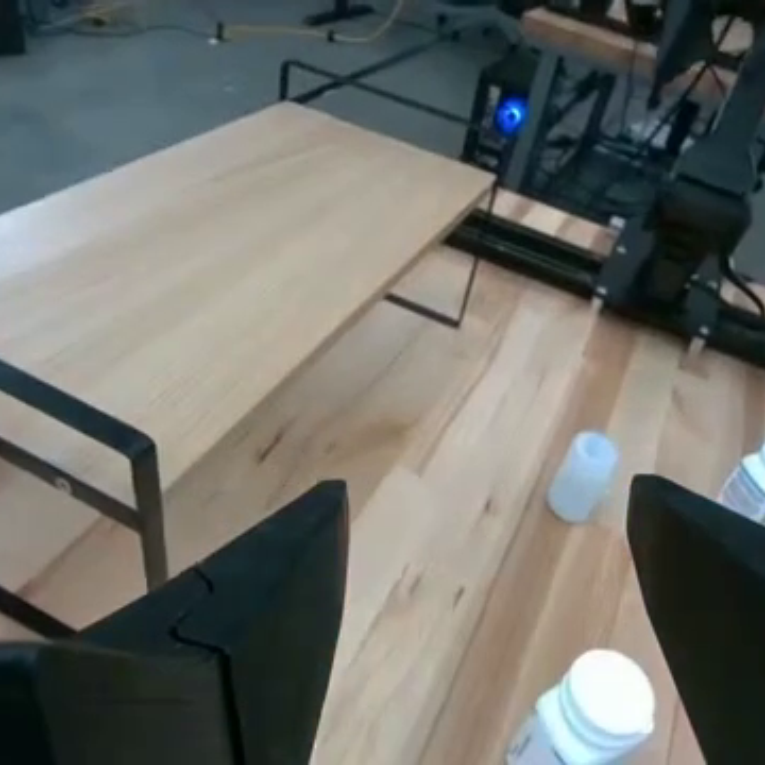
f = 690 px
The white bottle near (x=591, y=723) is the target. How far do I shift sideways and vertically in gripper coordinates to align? right: 2.4 inches, down: 7.0 inches
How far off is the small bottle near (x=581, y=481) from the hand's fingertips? approximately 14.5 inches
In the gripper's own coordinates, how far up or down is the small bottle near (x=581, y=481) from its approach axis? down: 6.3 inches
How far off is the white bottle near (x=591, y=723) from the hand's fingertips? approximately 8.9 inches
